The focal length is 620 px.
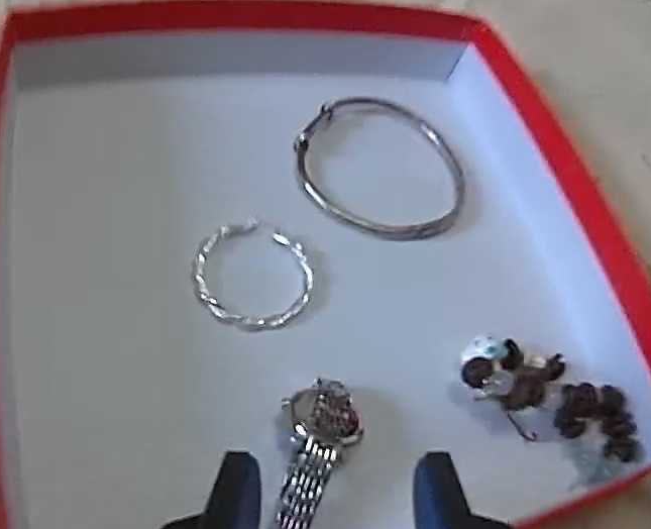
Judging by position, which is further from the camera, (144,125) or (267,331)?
(144,125)

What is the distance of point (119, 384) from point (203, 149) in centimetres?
9.5

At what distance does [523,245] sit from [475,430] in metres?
0.085

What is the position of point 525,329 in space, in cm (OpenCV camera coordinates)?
(7.2, 2.3, 21.5)

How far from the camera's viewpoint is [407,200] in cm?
23.7

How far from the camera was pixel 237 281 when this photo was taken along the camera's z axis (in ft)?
0.654

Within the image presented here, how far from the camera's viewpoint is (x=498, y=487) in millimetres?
178

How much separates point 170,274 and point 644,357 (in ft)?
0.535

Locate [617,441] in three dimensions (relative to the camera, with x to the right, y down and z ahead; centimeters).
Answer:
(10.2, 6.1, 19.2)

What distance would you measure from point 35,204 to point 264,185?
3.24 inches

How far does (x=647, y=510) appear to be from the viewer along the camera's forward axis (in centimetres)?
18.0

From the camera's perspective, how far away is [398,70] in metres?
0.273

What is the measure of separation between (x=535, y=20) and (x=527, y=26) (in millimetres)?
13

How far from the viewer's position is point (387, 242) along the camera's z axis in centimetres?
22.3

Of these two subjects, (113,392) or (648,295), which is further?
(648,295)

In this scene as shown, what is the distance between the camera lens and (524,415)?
0.636 feet

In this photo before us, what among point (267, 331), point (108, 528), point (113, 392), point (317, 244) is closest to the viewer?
point (108, 528)

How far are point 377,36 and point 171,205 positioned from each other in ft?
0.391

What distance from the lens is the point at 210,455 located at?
16.6cm

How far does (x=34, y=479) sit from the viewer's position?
0.489 ft

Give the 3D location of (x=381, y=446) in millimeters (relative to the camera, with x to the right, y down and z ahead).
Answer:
(16, 54, 178)

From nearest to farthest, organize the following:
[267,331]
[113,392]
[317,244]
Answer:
[113,392], [267,331], [317,244]

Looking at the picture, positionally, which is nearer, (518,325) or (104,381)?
(104,381)
